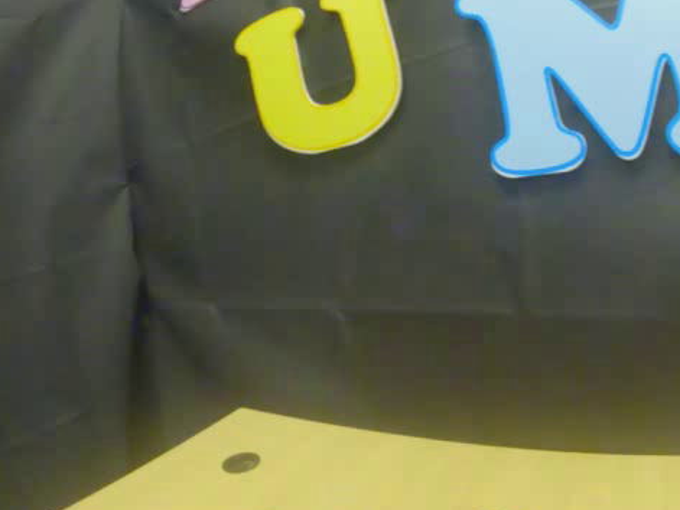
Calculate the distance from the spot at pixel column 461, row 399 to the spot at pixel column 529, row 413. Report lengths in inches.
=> 4.1 in.
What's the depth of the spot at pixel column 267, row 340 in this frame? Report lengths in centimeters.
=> 80.8 cm.
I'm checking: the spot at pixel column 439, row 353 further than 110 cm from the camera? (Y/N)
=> N.
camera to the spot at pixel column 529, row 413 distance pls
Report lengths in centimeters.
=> 52.5 cm.
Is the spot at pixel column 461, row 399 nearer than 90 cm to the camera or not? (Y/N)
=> Y.
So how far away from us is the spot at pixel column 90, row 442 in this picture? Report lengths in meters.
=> 0.818 m.
